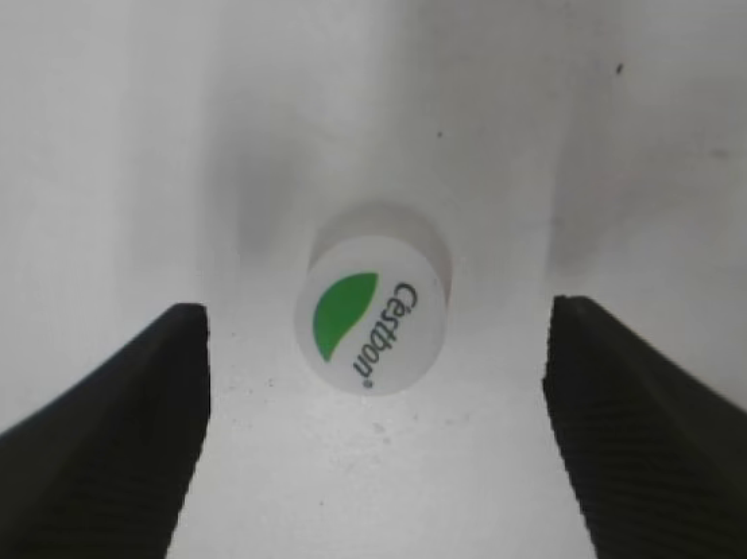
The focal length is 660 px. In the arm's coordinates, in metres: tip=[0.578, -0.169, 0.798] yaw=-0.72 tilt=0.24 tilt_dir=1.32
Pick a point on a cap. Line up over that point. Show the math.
Cap: pixel (372, 314)
Where the gripper would land: (385, 325)
Error right in the picture ≈ -0.002 m
Error up in the picture ≈ 0.002 m
Picture right, in the arm's axes = (cos(yaw), sin(yaw)) = (cos(-0.72), sin(-0.72)) = (0.752, -0.659)
Picture up, in the arm's axes = (-sin(yaw), cos(yaw)) = (0.659, 0.752)
Move = error right · picture right + error up · picture up = -0.002 · (0.752, -0.659) + 0.002 · (0.659, 0.752) = (0.000, 0.003) m
Goal = tip + move = (0.578, -0.169) + (0.000, 0.003) = (0.578, -0.166) m
Length of the move = √(0.000² + 0.003²) = 0.003 m
Lined up before moving (within 0.02 m)? 0.003 < 0.02, so yes
